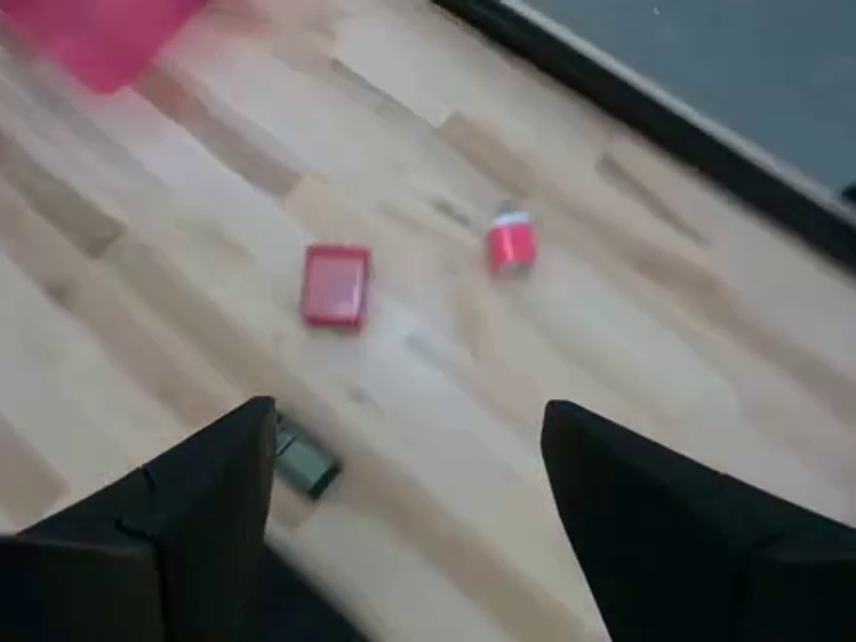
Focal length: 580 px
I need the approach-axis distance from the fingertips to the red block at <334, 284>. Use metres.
about 0.302m
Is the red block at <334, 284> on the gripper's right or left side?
left
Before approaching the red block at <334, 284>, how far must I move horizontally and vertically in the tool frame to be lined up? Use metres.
0.027m to the left, 0.064m down
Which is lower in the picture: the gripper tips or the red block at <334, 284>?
the gripper tips
